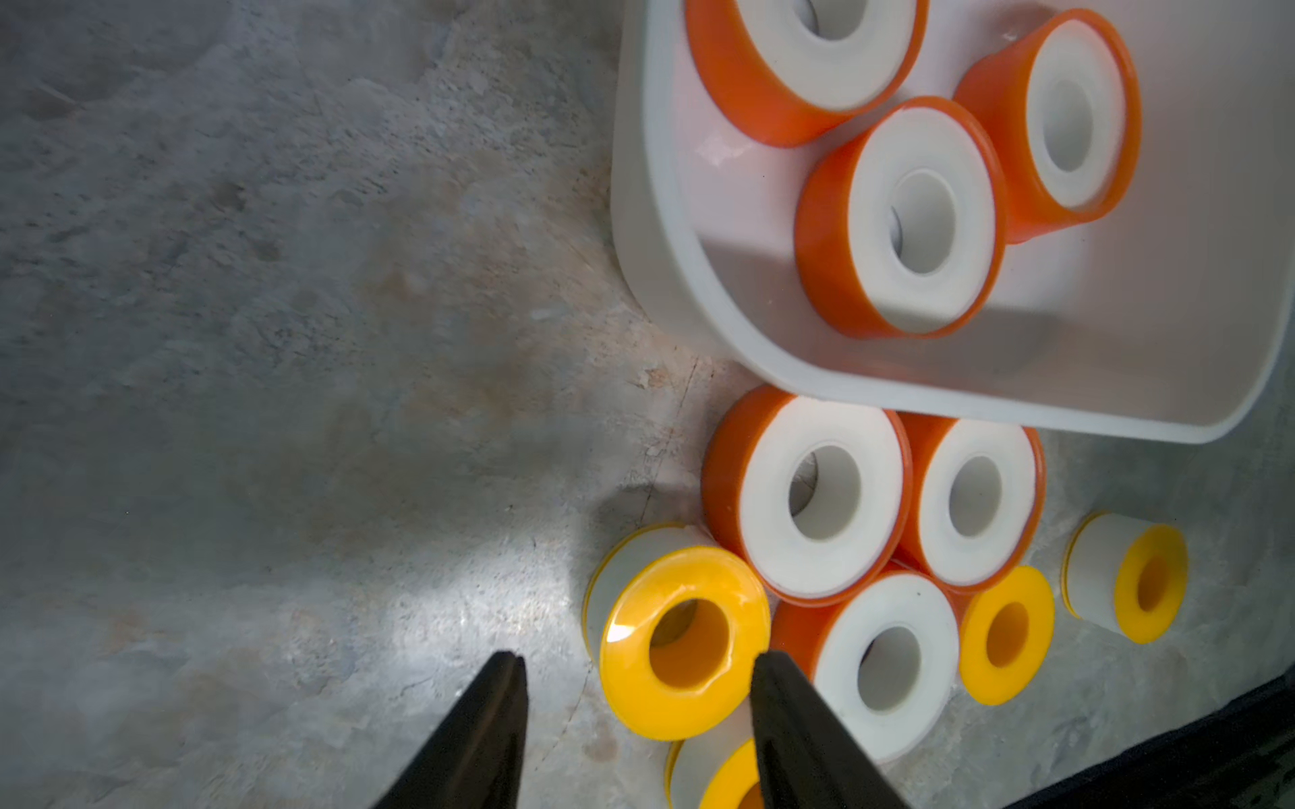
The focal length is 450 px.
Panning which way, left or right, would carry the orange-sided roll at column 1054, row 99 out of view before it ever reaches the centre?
left
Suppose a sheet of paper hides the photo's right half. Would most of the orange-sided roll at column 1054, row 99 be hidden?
yes
